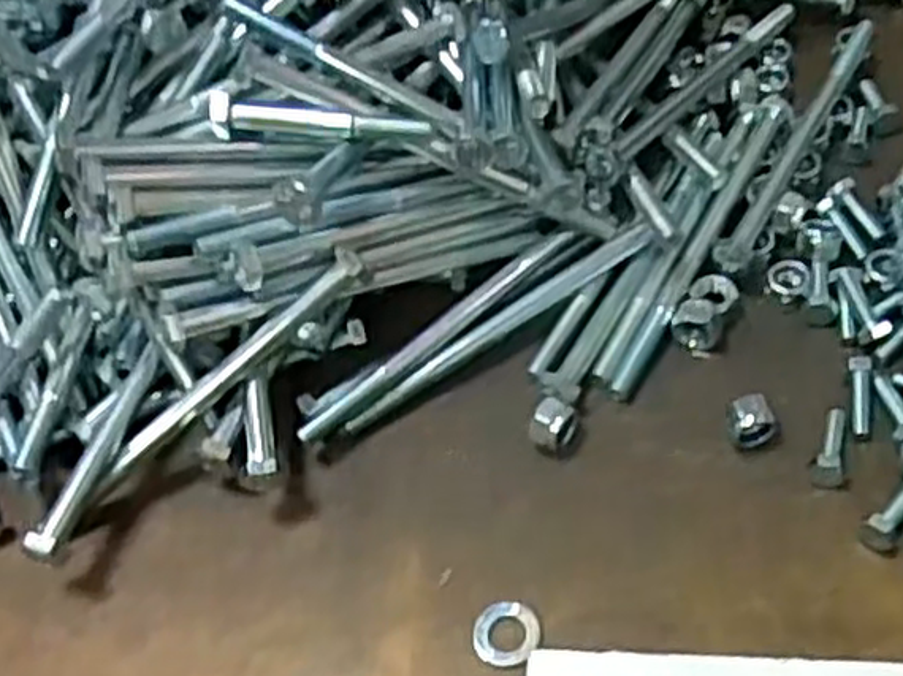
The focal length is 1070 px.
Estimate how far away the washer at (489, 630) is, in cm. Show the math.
Opposite edges: (471, 634), (541, 634)
Real span ≈ 2.4 cm
Span in pixels = 541 − 471 = 70 px
Distance = focal length × real span / span in pixels = 1070 × 2.4 / 70 = 36.7 cm
